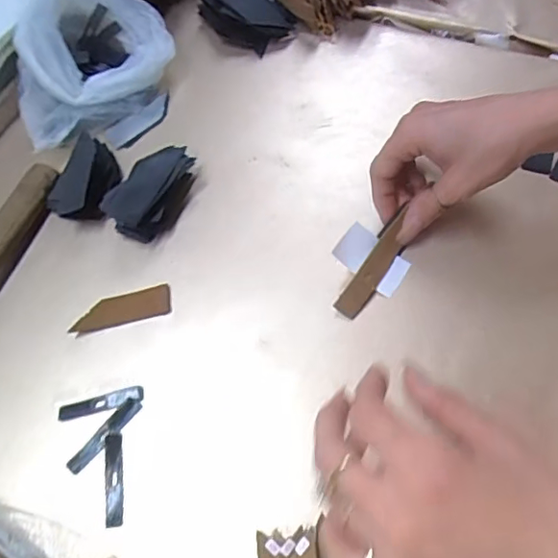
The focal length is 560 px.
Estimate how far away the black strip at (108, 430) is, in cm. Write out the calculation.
Endpoints: (138, 399), (71, 472)
Real size ≈ 6.2 cm
Apparent size = √((138 - 71)² + (472 - 399)²) = 99 px
Depth = focal length · real size / apparent size = 560 · 6.2 / 99 = 35.1 cm
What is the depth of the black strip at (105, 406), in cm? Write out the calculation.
Endpoints: (57, 416), (143, 392)
Real size ≈ 5.8 cm
Apparent size = √((143 - 57)² + (416 - 392)²) = 89 px
Depth = focal length · real size / apparent size = 560 · 5.8 / 89 = 36.5 cm
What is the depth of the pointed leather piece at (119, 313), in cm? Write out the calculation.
Endpoints: (68, 330), (171, 304)
Real size ≈ 7.5 cm
Apparent size = √((171 - 68)² + (330 - 304)²) = 106 px
Depth = focal length · real size / apparent size = 560 · 7.5 / 106 = 39.6 cm
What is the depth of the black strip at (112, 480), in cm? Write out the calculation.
Endpoints: (113, 433), (114, 527)
Real size ≈ 5.6 cm
Apparent size = √((114 - 113)² + (527 - 433)²) = 94 px
Depth = focal length · real size / apparent size = 560 · 5.6 / 94 = 33.4 cm
